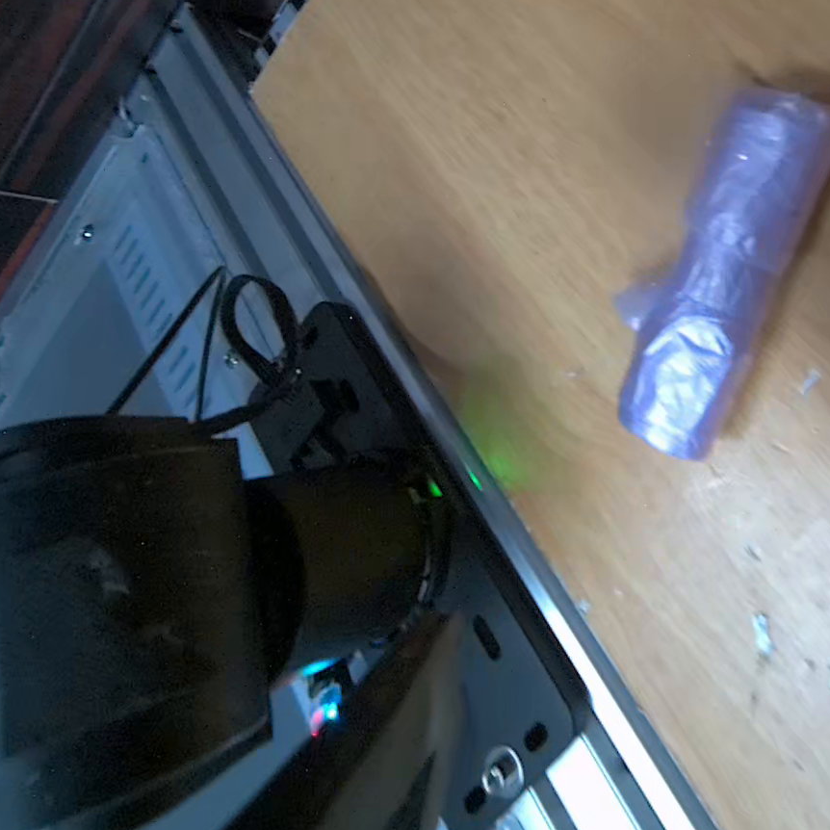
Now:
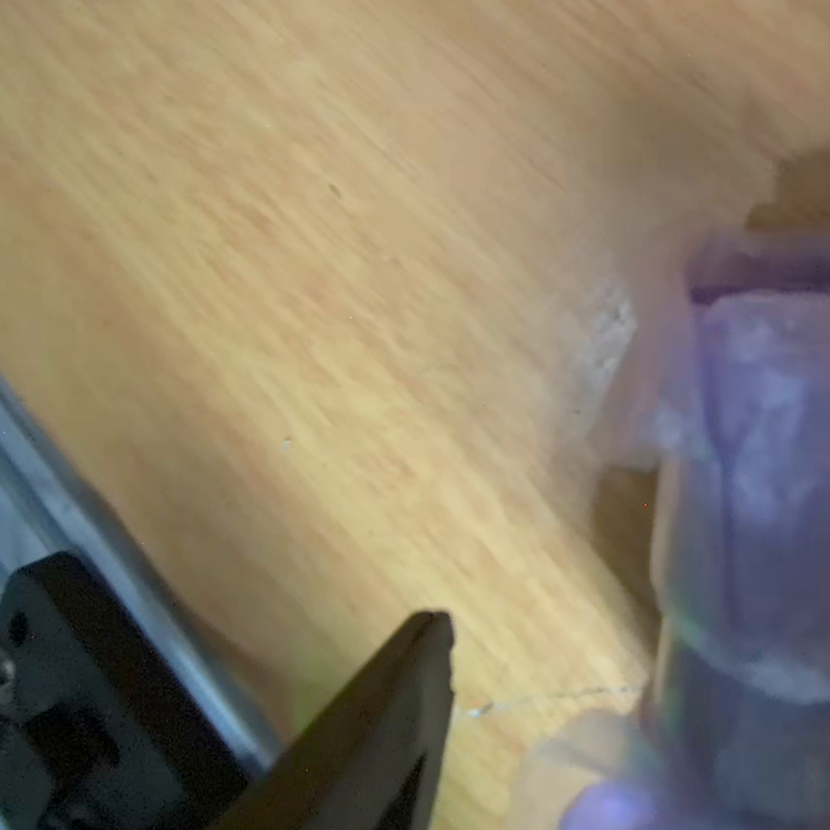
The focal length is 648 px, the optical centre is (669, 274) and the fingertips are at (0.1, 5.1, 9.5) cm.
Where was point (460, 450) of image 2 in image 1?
[587, 227]
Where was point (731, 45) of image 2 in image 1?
[743, 33]
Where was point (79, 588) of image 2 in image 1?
[349, 317]
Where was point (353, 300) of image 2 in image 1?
[544, 154]
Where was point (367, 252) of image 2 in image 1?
[555, 130]
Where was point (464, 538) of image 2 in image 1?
[582, 275]
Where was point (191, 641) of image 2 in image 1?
[408, 356]
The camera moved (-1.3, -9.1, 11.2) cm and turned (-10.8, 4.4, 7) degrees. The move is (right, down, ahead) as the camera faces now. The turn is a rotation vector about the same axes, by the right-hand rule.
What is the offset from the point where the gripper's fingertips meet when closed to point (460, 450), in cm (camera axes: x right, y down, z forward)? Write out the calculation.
Match in image 1: (587, 227)
Lens distortion: small
Corrected for the turn = (587, 227) rotated by (10.8, -4.4, -7) degrees = (519, 114)
Disparity in y = 114 - 450 = -336 px
Pixels from centre = 114 - 274 = -160 px
Depth = (focal length × move down - pixels from centre × move ahead) / disparity = (648 × (-9.1) - (-160) × 11.2) / (-336) = (-5896.8 - (-1792)) / (-336) = -4104.8 / (-336) = 12.2 cm
Right of the camera ≈ -3.9 cm
Down from the camera ≈ 3.1 cm
Offset = (right, down, depth) - fingertips = (-3.9, 3.1, 12.2) - (0.1, 5.1, 9.5) = (-4.0, -2.0, 2.7) cm
Between the fingers? no
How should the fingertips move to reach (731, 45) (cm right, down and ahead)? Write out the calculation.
Match in image 1: (743, 33)
Lens distortion: small, but non-square pixels can throw off triangulation
Estimated depth ≈ 10.3 cm
Right of the camera ≈ 1.0 cm
Down from the camera ≈ -3.4 cm
Offset = (right, down, depth) - fingertips = (1.0, -3.4, 10.3) - (0.1, 5.1, 9.5) = (0.9, -8.5, 0.8) cm
Between the fingers? no
